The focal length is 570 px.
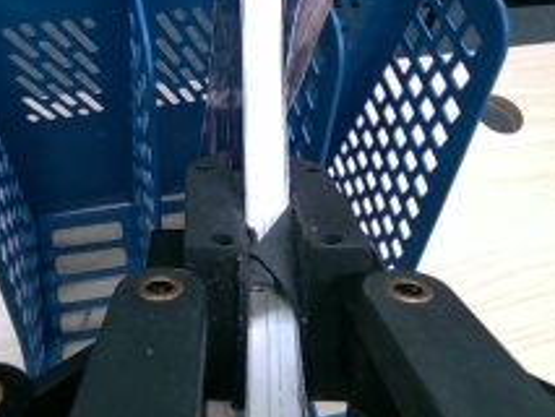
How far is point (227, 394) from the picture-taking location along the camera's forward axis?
84 mm

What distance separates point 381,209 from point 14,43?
26.9 centimetres

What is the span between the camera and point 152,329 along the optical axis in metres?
0.065

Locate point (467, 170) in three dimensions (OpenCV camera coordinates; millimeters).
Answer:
(183, -38, 578)

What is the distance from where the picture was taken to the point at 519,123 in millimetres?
620

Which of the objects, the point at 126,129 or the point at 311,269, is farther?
the point at 126,129

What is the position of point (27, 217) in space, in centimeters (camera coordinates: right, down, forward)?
(-18.7, 0.7, 40.4)

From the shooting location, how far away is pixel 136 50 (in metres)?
0.256

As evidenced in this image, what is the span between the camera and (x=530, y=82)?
65.2 centimetres

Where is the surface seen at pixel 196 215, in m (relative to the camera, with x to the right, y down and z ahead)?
(-0.013, 0.001, 0.089)

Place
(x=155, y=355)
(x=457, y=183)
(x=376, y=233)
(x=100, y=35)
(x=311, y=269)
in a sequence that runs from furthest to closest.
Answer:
(x=457, y=183)
(x=376, y=233)
(x=100, y=35)
(x=311, y=269)
(x=155, y=355)

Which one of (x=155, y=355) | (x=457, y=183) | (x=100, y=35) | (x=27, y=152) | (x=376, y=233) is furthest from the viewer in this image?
(x=457, y=183)

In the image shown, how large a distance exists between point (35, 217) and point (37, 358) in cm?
13.6

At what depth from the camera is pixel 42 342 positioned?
0.388 m

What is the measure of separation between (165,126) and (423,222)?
186 millimetres

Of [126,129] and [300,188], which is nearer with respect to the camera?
[300,188]

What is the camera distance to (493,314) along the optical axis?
1.679 feet

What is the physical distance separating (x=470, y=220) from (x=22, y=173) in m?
0.397

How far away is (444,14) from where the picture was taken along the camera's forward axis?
12.20 inches

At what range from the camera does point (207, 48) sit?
0.338 metres

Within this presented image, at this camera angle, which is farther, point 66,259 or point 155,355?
point 66,259

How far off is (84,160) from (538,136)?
46.1 centimetres

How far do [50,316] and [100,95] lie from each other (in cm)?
18.6
